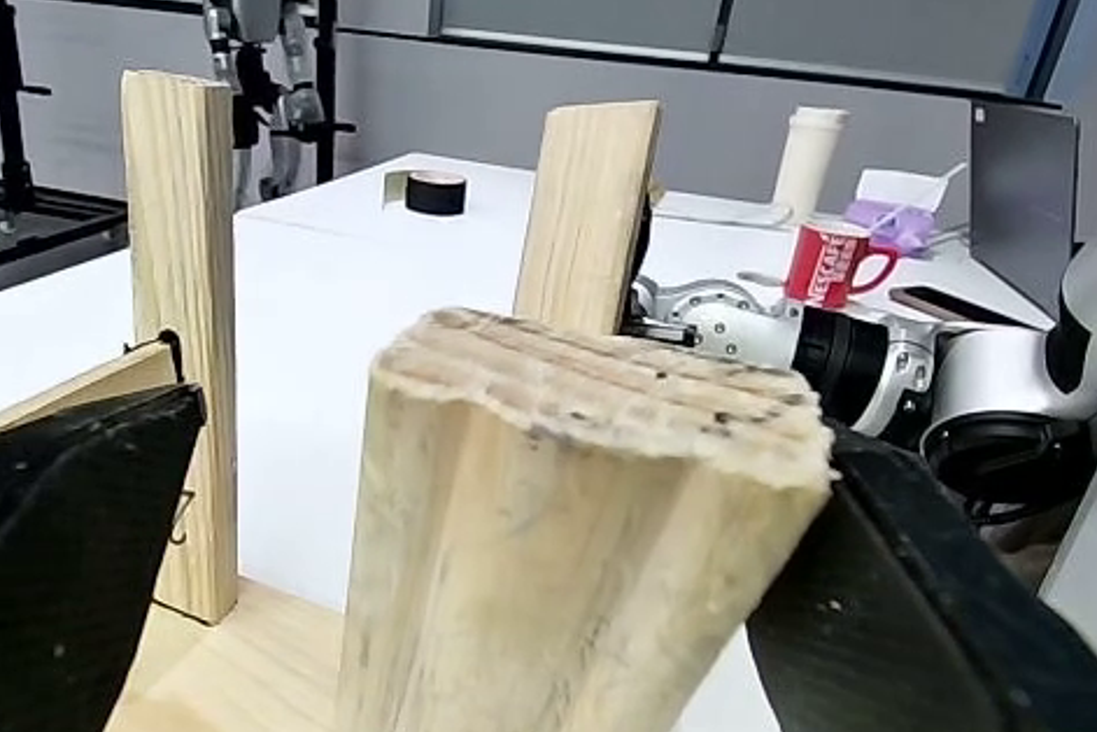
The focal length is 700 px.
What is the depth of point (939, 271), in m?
0.919
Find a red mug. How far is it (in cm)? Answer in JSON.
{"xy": [832, 250], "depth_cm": 77.0}
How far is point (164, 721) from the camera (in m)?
0.252
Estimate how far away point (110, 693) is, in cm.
7.6
